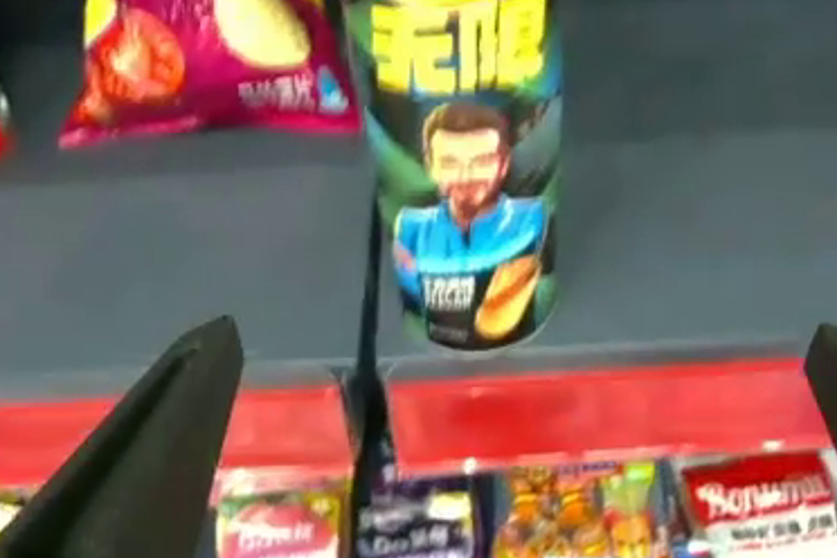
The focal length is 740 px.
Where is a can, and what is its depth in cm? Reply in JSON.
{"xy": [453, 28], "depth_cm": 18.6}
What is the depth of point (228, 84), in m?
0.373
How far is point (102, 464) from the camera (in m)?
0.093
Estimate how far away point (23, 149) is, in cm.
40.2
